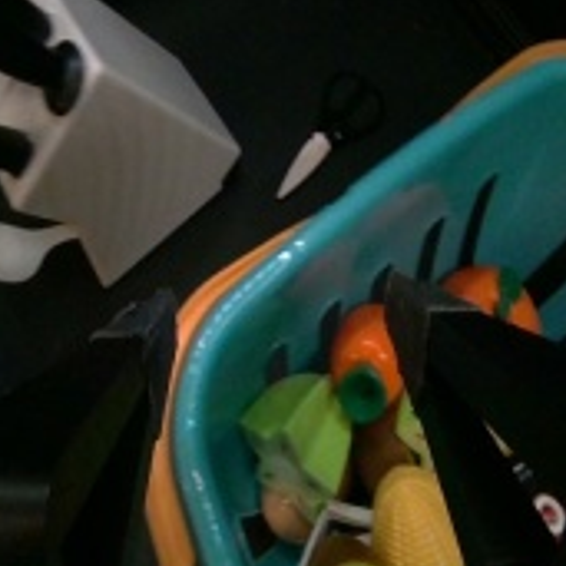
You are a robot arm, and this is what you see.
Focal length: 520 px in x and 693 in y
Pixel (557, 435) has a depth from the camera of 7.9 cm.
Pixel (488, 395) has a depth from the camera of 9.7 cm.
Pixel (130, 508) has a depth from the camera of 11.1 cm.
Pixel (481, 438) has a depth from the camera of 11.9 cm.
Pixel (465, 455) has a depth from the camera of 11.7 cm.
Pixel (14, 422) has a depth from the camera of 8.3 cm.
